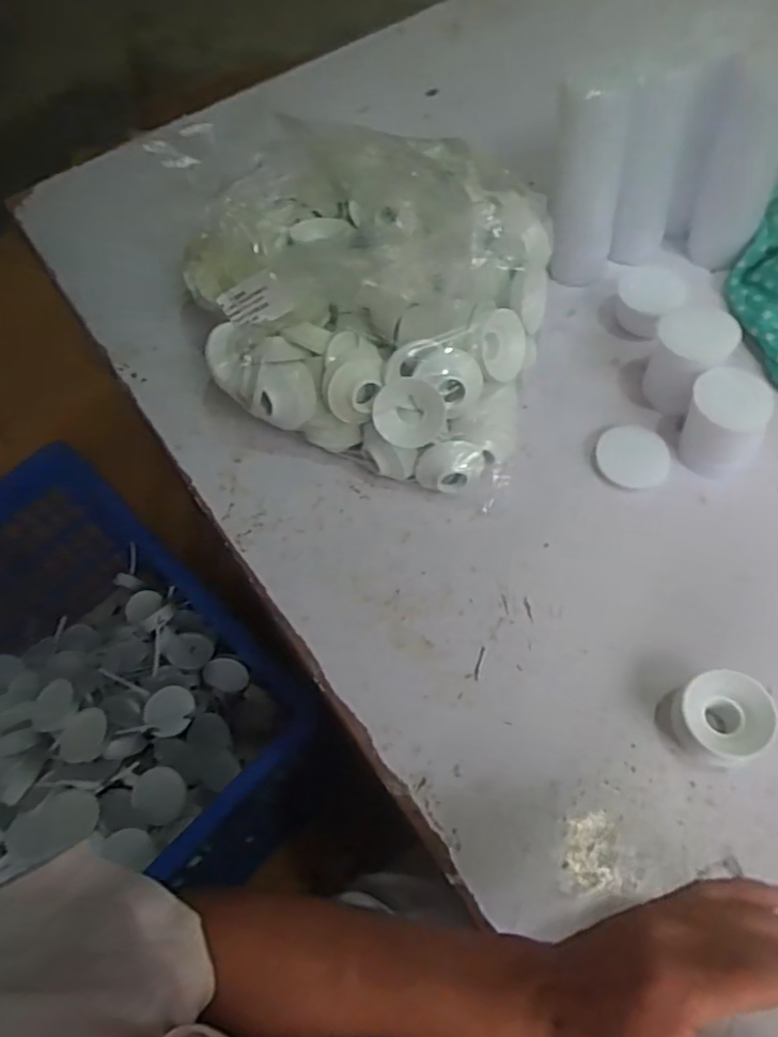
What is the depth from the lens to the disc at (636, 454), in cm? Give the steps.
Opposite edges: (592, 457), (671, 457)
Physical size parallel to the image plane ≈ 6.7 cm
Size in pixels = 671 - 592 = 79 px
Focal length ≈ 690 px
Depth = focal length · physical size / size in pixels = 690 · 6.7 / 79 = 58.5 cm
